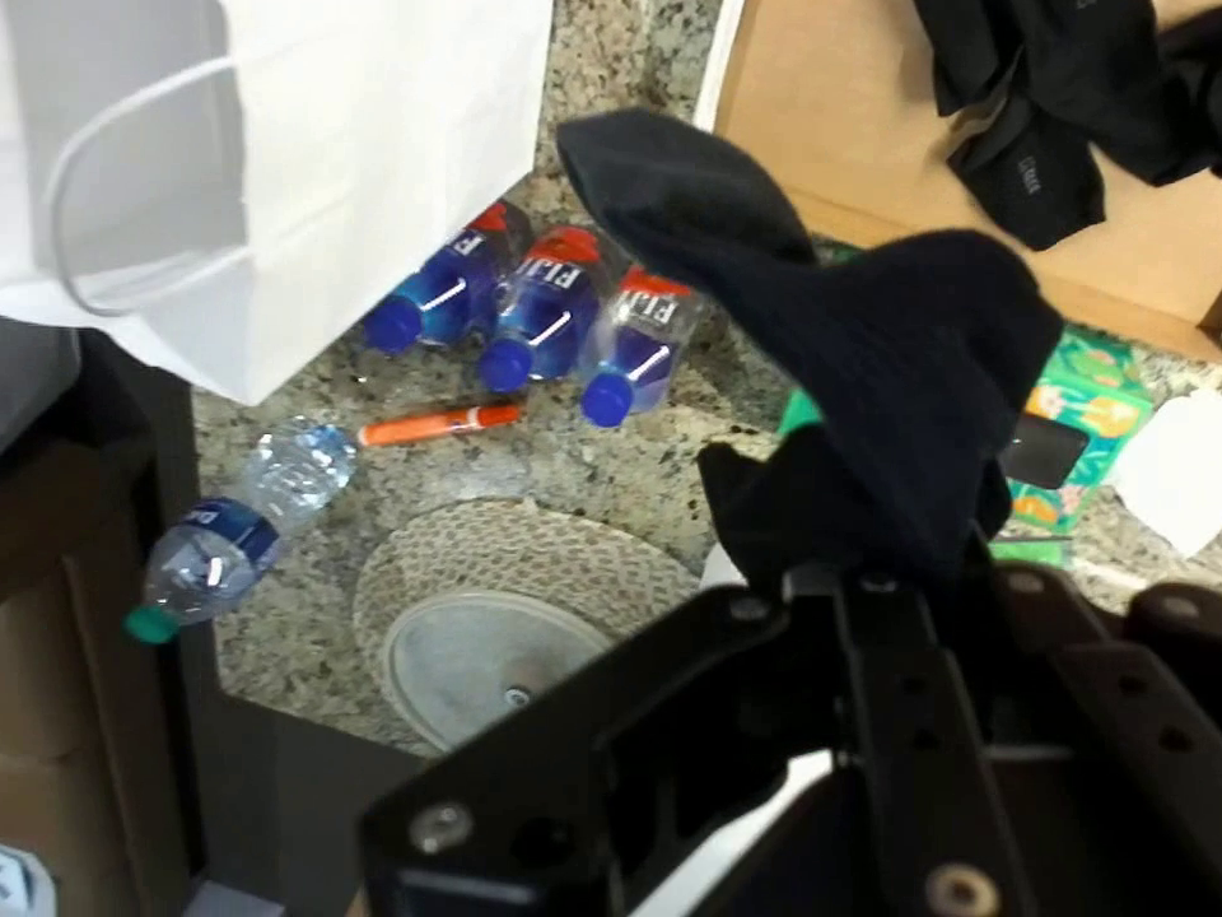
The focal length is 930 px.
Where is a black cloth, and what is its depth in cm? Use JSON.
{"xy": [1027, 170], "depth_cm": 61.4}
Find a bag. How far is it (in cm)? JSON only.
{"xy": [173, 250], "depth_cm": 49.3}
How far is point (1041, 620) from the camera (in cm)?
11.9
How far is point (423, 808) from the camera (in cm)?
8.7
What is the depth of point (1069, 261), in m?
0.656
